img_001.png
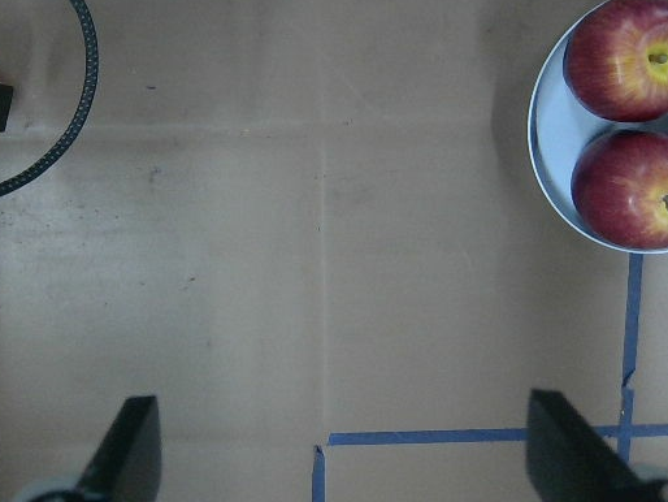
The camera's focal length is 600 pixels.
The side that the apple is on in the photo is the right.
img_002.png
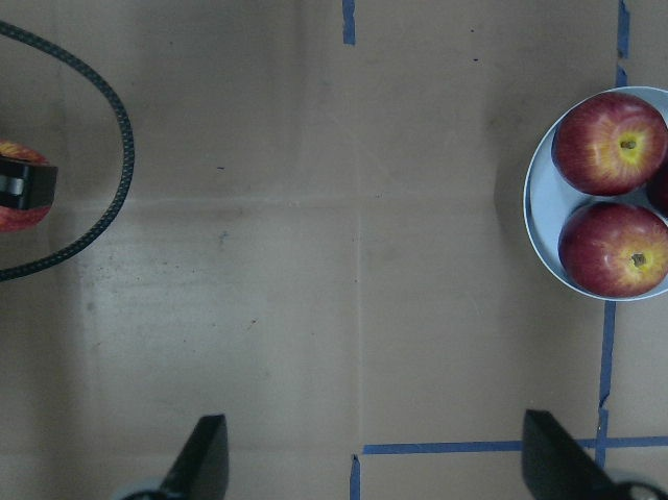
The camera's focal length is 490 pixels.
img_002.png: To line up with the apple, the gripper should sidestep right.
